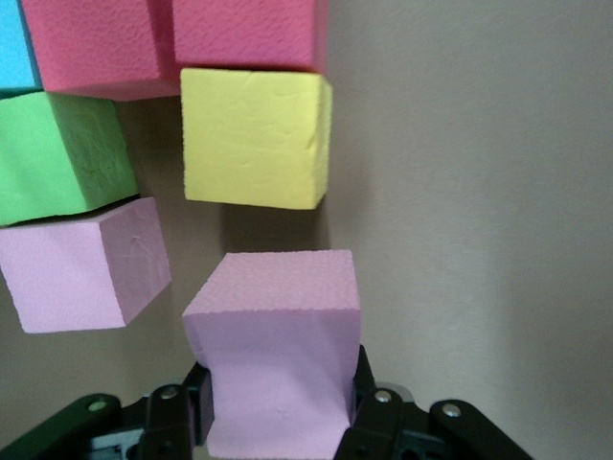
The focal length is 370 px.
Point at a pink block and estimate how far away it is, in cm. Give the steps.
Position in the image: (271, 321)
Endpoints: (195, 355), (357, 355)
Apparent span = 357 - 195 = 162 px
True span ~ 5.7 cm
Distance = focal length * true span / apparent span = 370 * 5.7 / 162 = 13.0 cm
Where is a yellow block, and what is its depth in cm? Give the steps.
Position in the image: (256, 126)
Endpoints: (252, 204), (256, 72)
Apparent span = sqrt((256 - 252)**2 + (204 - 72)**2) = 132 px
True span ~ 5.7 cm
Distance = focal length * true span / apparent span = 370 * 5.7 / 132 = 16.0 cm
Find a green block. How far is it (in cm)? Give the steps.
Position in the image: (64, 163)
Endpoints: (51, 94), (70, 214)
Apparent span = sqrt((70 - 51)**2 + (214 - 94)**2) = 121 px
True span ~ 5.7 cm
Distance = focal length * true span / apparent span = 370 * 5.7 / 121 = 17.4 cm
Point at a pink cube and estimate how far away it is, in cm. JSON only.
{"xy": [228, 34], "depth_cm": 15.3}
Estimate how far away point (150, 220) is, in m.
0.236
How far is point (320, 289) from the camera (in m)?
0.135
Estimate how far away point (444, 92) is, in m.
0.199
